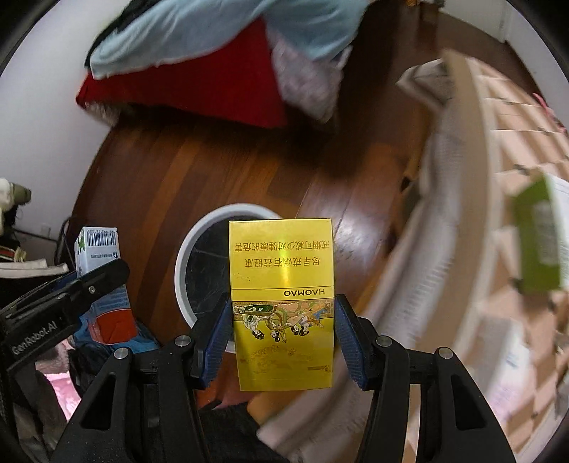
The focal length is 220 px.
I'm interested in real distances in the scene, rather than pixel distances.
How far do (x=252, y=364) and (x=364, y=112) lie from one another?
0.788 meters

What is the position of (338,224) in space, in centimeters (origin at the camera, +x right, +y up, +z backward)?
(15.2, 4.7, -58.5)

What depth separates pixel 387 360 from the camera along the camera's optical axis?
6.2 centimetres

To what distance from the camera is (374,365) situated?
66 millimetres

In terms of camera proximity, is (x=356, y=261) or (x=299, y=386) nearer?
(x=299, y=386)

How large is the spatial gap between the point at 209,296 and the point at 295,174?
1.407 feet

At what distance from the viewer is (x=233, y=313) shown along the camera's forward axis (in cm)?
10.8

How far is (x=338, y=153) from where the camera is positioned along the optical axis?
0.622 meters

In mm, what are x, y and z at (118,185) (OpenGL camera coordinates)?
(-880, 307, -909)

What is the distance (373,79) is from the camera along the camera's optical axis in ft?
2.109

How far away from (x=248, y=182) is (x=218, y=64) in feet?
1.265

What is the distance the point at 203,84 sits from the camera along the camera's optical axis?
0.484 metres

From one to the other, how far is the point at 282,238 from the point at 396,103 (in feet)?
2.672

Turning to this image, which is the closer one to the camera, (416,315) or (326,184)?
(416,315)

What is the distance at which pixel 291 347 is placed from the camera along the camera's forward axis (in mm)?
106

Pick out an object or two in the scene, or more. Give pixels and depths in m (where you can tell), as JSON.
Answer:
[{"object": "yellow HAOMAO box", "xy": [281, 303], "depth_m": 0.108}, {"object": "bin", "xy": [199, 228], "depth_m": 0.373}, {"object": "green box", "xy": [541, 239]}, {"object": "checked cloth", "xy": [516, 178]}, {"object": "milk carton", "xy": [99, 251]}]

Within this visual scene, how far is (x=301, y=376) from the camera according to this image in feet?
0.342

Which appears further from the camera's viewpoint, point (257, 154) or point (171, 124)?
point (171, 124)
